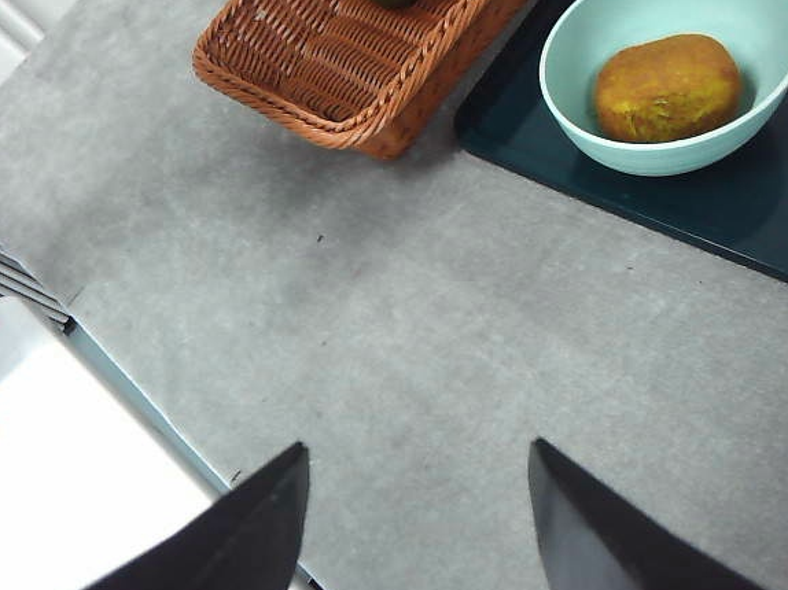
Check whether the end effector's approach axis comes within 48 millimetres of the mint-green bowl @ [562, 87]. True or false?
false
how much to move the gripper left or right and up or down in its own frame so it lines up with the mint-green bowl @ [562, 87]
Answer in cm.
right 7.7 centimetres, then up 6.4 centimetres
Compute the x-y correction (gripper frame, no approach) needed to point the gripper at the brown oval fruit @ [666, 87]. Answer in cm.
right 12.1 centimetres, then up 6.5 centimetres
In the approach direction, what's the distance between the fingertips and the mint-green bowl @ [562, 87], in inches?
about 9.7 inches
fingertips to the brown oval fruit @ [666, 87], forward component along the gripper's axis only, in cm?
about 21.6 centimetres
